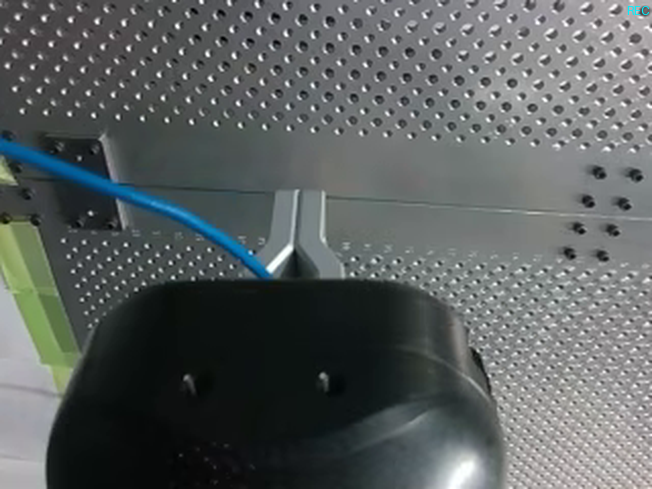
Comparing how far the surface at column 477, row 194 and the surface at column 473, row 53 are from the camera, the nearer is the surface at column 473, row 53.
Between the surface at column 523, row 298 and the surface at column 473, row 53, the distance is 265 millimeters.
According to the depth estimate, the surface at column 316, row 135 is 507 millimeters from the camera.
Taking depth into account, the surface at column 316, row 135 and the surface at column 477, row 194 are 149 millimeters apart.
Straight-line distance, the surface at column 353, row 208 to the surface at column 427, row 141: 93 millimeters.
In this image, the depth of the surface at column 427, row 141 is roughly 503 millimeters.
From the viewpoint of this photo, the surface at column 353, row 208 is 554 millimeters away.
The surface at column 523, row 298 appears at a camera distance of 609 millimeters.
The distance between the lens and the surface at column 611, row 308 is 610 millimeters.
